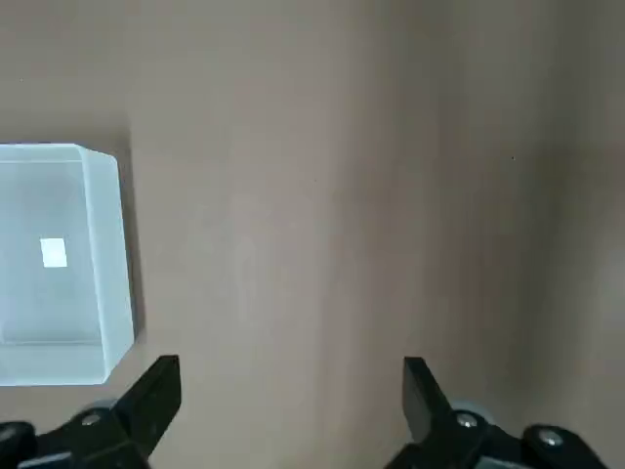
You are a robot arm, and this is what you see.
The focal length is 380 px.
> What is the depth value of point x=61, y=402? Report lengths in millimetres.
621 mm
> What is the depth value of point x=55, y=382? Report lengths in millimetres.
505 mm
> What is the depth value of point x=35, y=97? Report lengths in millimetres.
548 mm
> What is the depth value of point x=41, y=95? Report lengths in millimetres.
547 mm
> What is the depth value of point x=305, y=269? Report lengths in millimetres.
591 mm
